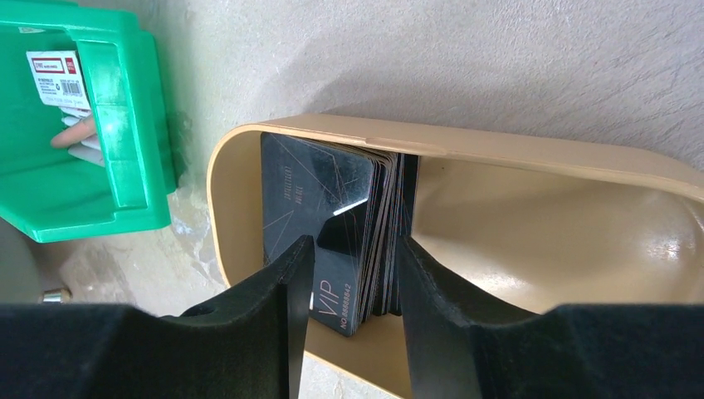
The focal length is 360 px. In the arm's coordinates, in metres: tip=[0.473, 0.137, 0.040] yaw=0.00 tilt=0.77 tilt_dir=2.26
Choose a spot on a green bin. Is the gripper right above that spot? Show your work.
Green bin: at (69, 199)
Spot straight below the gripper: (354, 242)
Offset right in the picture ~ -0.197 m
Offset up in the picture ~ -0.007 m (measured in the arm's xy plane; from this camera angle, the point appears above the landing spot)
Picture right, in the arm's axes = (cos(yaw), sin(yaw)) = (cos(0.00), sin(0.00)) = (1.000, 0.000)
Picture up, in the arm's axes = (-sin(yaw), cos(yaw)) = (0.000, 1.000)
Move = offset right * picture right + offset up * picture up = -0.197 * (1.000, 0.000) + (-0.007) * (0.000, 1.000) = (-0.197, -0.007) m
Target = tip + move = (0.473, 0.137) + (-0.197, -0.007) = (0.276, 0.130) m
Distance to move = sqrt((-0.197)**2 + (-0.007)**2) = 0.197 m
Lined up (within 0.02 m)? 0.197 >= 0.02, so no
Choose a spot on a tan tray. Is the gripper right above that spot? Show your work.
Tan tray: at (560, 219)
Spot straight below the gripper: (354, 242)
Offset right in the picture ~ 0.071 m
Offset up in the picture ~ 0.017 m
Picture right, in the arm's axes = (cos(yaw), sin(yaw)) = (cos(0.00), sin(0.00)) = (1.000, 0.000)
Picture up, in the arm's axes = (-sin(yaw), cos(yaw)) = (0.000, 1.000)
Move = offset right * picture right + offset up * picture up = 0.071 * (1.000, 0.000) + 0.017 * (0.000, 1.000) = (0.071, 0.017) m
Target = tip + move = (0.473, 0.137) + (0.071, 0.017) = (0.544, 0.154) m
Distance to move = sqrt(0.071**2 + 0.017**2) = 0.073 m
Lined up (within 0.02 m)? 0.073 >= 0.02, so no
